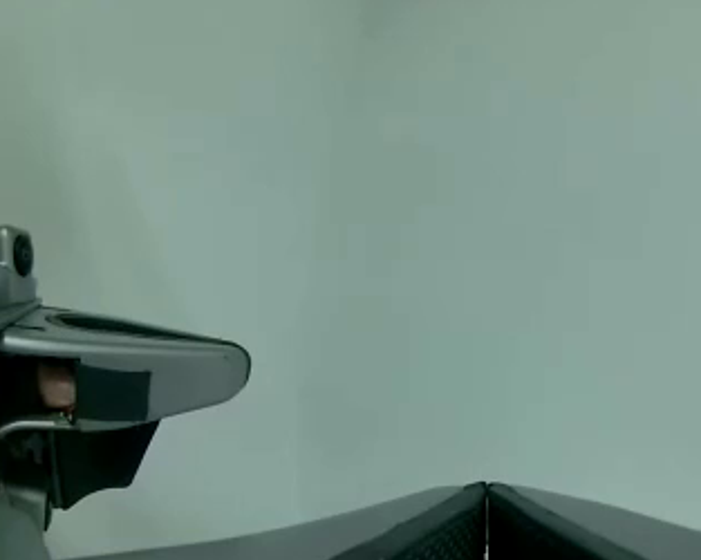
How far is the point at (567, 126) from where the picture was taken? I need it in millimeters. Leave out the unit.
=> 505
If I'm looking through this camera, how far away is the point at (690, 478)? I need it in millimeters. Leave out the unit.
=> 294
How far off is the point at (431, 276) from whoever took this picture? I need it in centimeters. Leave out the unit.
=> 64.5
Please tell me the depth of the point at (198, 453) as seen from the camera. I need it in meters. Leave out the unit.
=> 0.638
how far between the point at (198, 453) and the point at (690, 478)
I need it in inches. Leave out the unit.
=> 35.4
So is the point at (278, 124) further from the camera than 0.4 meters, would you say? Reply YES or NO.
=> YES
